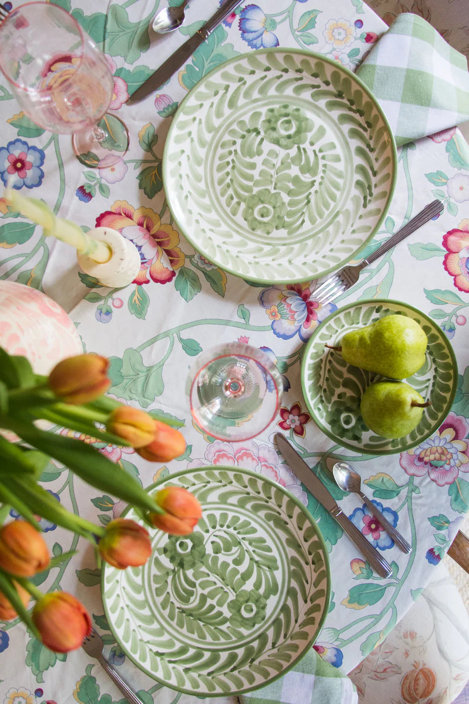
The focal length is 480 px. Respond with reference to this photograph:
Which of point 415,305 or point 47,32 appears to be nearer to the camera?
point 47,32

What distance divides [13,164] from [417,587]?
0.91 meters

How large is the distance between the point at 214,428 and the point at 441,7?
1.19m

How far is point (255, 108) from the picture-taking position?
2.45 ft

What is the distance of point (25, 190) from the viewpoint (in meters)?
0.76

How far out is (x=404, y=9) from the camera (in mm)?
1227

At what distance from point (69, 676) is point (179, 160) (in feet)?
2.62

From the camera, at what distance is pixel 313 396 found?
73cm

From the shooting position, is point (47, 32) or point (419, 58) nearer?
point (47, 32)

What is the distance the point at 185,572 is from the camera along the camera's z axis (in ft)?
2.35

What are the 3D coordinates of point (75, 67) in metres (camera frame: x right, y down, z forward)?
(-0.21, -0.37, 0.63)

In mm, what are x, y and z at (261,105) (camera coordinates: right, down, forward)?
(42, -383, 746)

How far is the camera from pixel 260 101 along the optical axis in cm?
74

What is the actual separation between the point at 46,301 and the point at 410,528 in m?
0.63

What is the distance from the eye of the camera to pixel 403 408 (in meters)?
0.65

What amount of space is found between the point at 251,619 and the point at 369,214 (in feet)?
2.07

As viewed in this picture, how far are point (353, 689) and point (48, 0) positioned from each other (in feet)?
3.88

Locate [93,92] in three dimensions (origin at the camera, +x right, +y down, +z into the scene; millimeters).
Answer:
(-183, -337, 622)

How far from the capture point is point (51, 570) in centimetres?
73

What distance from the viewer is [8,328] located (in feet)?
1.81
